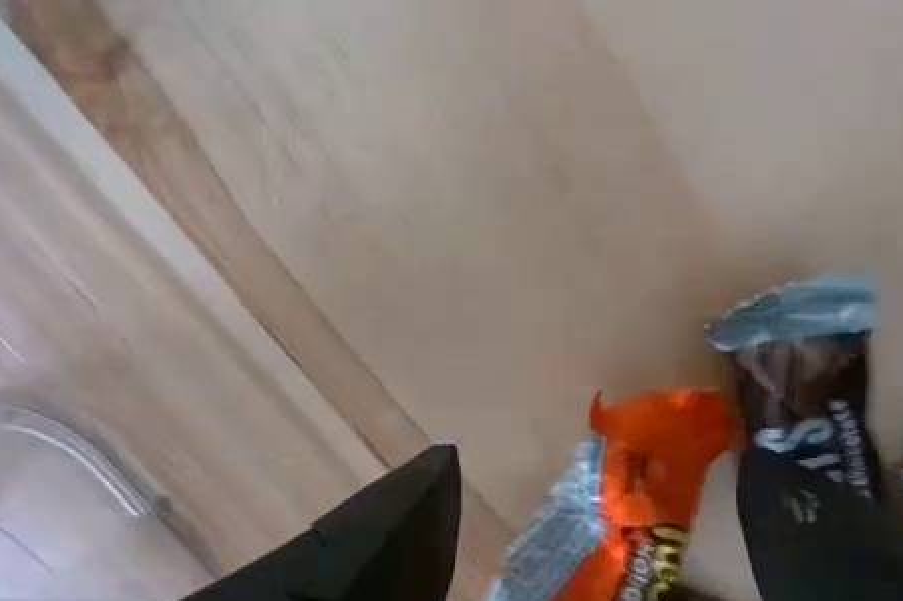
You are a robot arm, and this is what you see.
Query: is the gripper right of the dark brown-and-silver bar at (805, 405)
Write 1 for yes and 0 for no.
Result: 0
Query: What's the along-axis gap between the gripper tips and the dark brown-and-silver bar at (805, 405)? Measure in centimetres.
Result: 2.0 centimetres
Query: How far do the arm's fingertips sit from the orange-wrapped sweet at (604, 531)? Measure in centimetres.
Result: 1.8 centimetres
